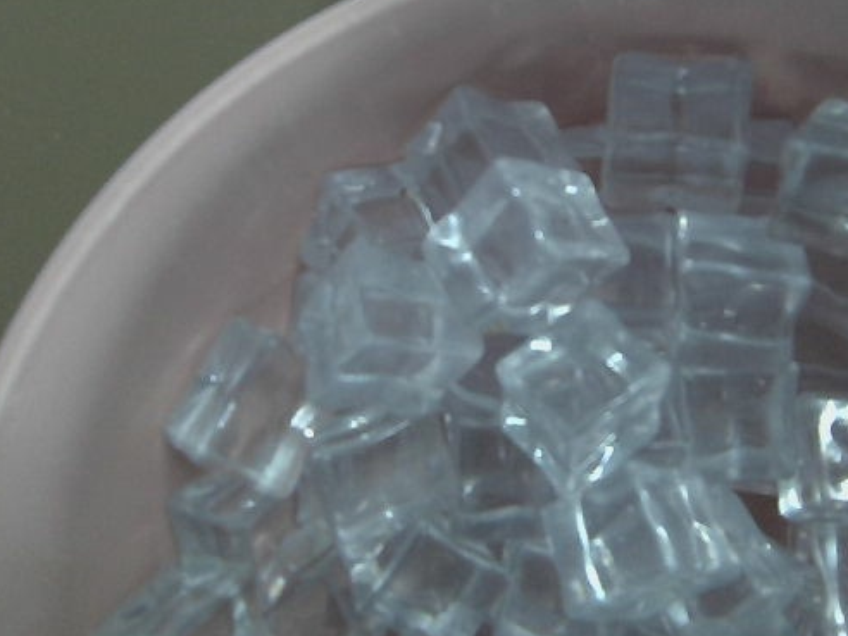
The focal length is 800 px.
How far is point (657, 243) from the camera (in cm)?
14.0
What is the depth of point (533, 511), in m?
0.14
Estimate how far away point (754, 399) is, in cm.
14.4
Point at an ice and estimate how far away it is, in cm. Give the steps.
Position in the image: (240, 423)
Edges: (197, 379), (307, 434)
Apparent span = sqrt((307 - 197)^2 + (434 - 379)^2) = 123 px
Physical span: about 2.0 cm
Depth = focal length * physical span / apparent span = 800 * 2.0 / 123 = 13.0 cm
